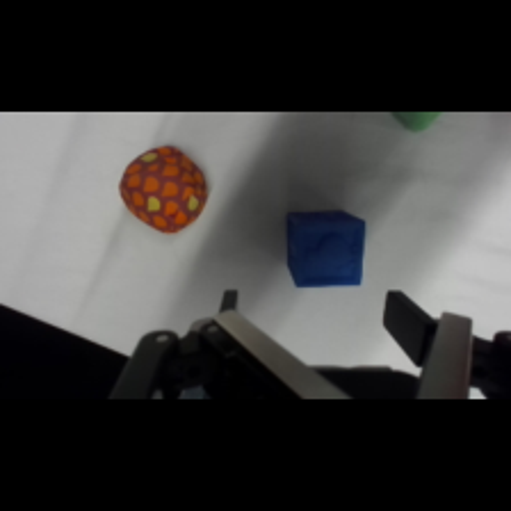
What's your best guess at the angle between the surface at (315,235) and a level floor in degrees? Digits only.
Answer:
4
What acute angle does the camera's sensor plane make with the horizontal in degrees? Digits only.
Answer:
17
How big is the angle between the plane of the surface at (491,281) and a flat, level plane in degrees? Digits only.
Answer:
0
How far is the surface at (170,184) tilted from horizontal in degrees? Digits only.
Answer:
18
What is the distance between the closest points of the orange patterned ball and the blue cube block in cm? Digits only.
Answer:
7.2
